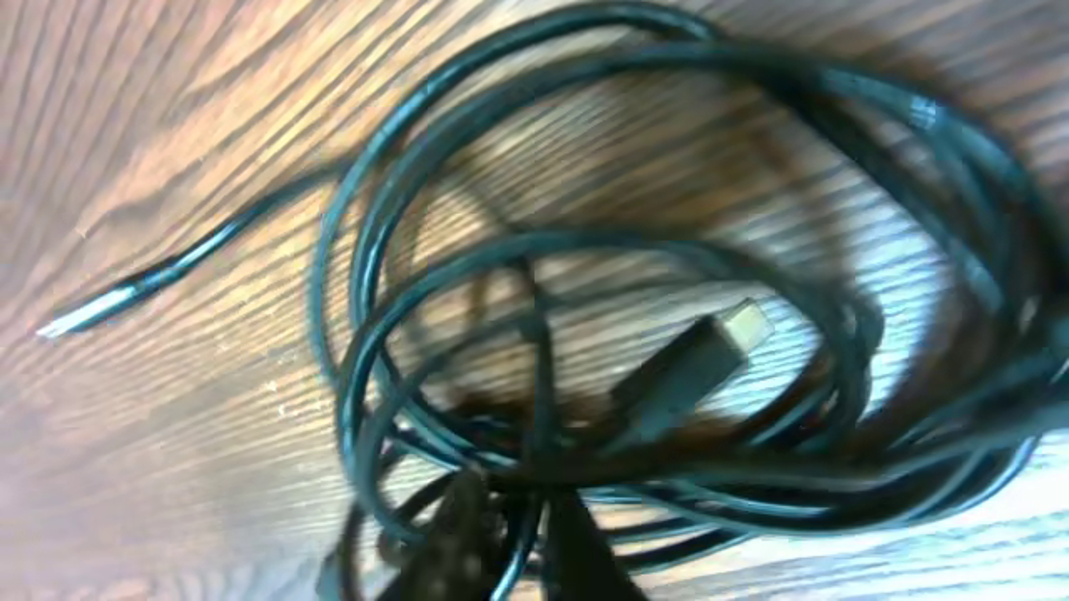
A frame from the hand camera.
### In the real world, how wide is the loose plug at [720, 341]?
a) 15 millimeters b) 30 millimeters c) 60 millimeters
a

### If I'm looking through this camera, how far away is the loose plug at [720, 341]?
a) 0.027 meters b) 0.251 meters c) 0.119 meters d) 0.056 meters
c

